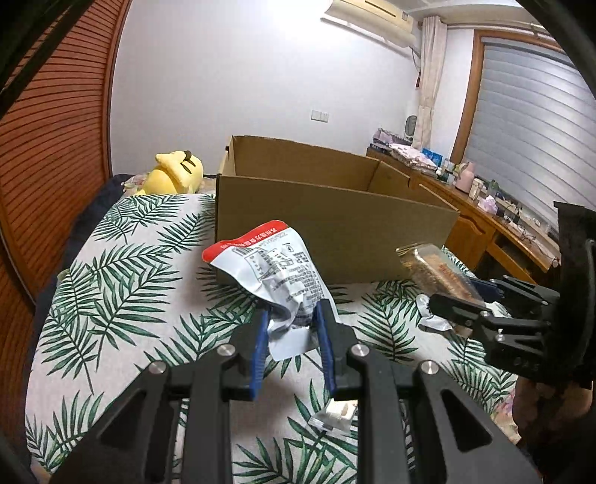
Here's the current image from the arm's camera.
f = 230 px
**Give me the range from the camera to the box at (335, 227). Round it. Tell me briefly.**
Around 22 centimetres.

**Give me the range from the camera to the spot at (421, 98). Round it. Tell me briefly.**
Around 163 centimetres.

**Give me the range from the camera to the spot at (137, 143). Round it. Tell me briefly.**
Around 151 centimetres.

